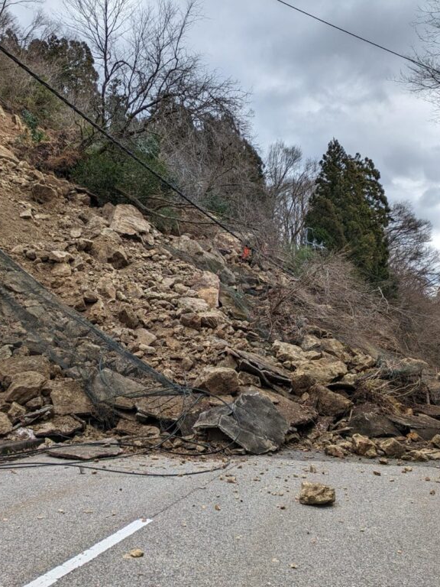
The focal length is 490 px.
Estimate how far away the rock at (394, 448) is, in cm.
590.2
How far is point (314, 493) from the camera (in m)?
3.75
